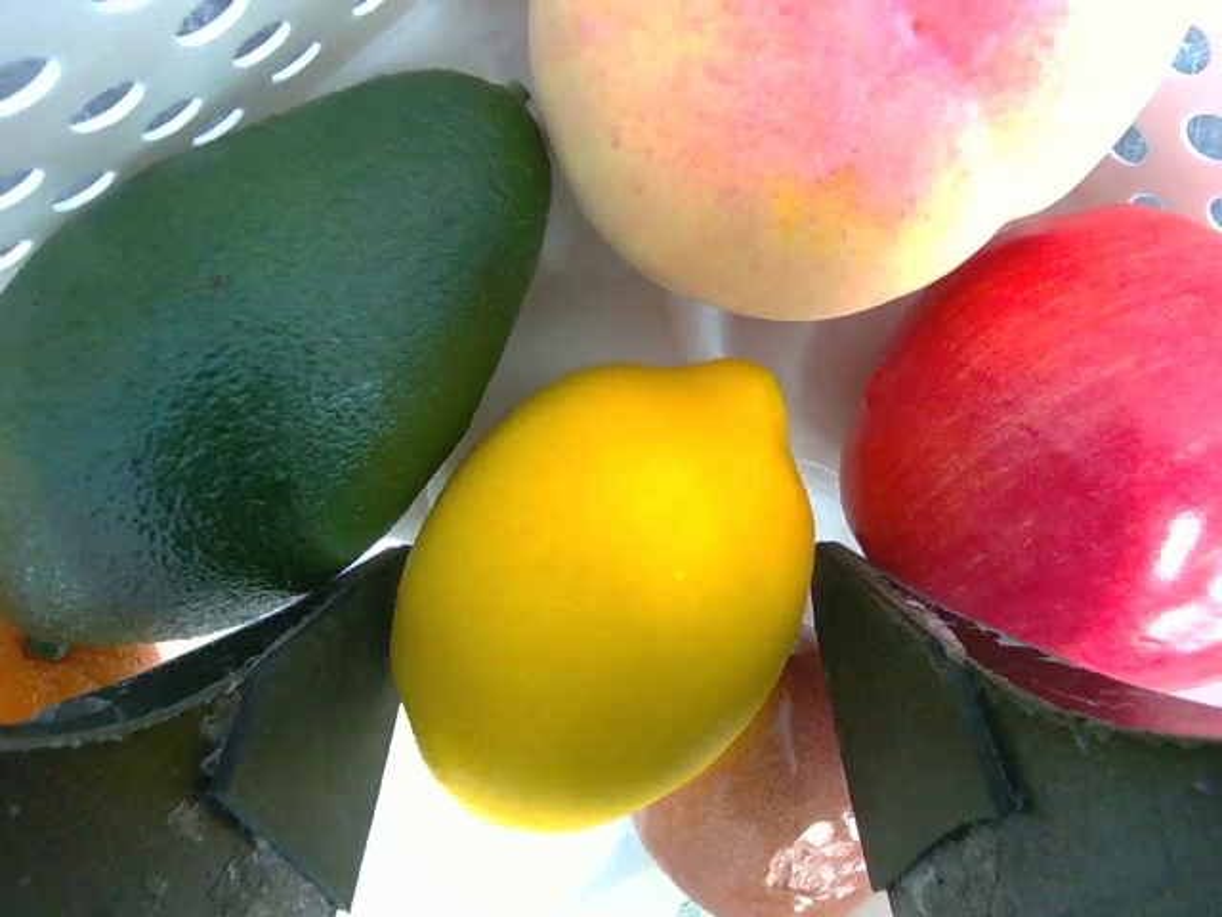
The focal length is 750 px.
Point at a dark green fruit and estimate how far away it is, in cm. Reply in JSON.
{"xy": [252, 348], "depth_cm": 8.9}
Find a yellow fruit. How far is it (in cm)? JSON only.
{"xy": [604, 591], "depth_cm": 10.2}
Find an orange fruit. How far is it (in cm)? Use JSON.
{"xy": [35, 682], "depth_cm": 10.8}
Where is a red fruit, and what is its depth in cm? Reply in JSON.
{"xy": [1033, 469], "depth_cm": 10.3}
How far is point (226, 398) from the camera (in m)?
0.089
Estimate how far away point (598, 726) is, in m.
0.104
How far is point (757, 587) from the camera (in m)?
0.108
